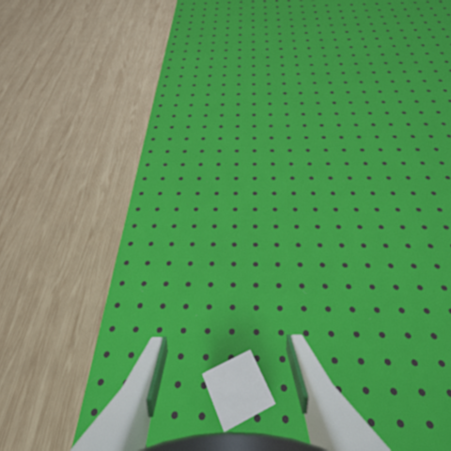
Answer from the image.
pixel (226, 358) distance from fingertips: 0.219m
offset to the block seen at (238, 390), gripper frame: right: 0.010m; down: 0.137m; forward: 0.099m
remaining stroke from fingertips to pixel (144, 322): 0.189m
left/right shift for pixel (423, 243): right: 0.245m
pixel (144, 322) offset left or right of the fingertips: left: 0.092m
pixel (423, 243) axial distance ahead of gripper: 0.246m
